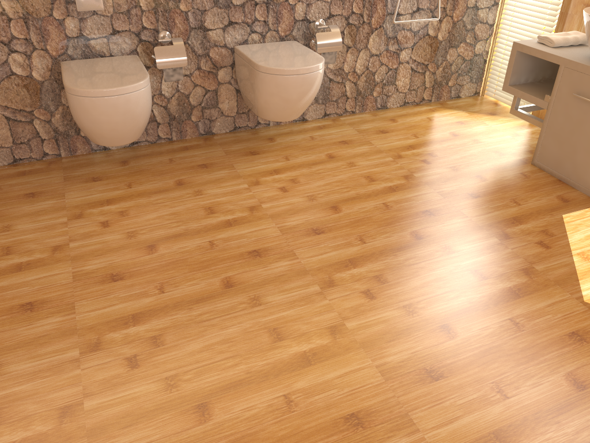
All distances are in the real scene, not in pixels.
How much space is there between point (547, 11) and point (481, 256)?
74.5 inches

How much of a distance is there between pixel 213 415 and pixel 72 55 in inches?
76.1

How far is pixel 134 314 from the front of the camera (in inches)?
69.0

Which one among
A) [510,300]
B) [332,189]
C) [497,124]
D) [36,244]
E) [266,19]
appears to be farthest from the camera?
[497,124]

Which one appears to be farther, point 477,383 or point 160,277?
point 160,277

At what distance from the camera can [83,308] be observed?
5.80ft

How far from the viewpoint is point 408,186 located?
2537 mm

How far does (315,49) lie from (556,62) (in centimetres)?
128

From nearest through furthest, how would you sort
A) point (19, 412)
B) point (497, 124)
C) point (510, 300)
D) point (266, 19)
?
point (19, 412)
point (510, 300)
point (266, 19)
point (497, 124)

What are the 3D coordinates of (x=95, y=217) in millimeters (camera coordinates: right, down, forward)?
(-882, -19, 2264)

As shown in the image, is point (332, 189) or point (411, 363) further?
point (332, 189)

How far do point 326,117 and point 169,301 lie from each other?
6.06 ft

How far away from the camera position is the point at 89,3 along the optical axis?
241 cm

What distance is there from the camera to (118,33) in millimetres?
2534

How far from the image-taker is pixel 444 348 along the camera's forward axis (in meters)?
1.64

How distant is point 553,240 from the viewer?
84.9 inches

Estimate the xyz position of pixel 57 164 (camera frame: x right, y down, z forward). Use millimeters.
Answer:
(-1250, -299, 2687)

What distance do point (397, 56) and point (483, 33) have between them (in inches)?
26.2

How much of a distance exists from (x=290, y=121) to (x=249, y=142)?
0.36 meters

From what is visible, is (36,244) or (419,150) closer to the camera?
(36,244)

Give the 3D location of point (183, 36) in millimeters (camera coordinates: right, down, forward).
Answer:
(-581, -962, 2662)

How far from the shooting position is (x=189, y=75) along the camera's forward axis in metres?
2.78

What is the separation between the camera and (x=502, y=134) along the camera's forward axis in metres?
3.11
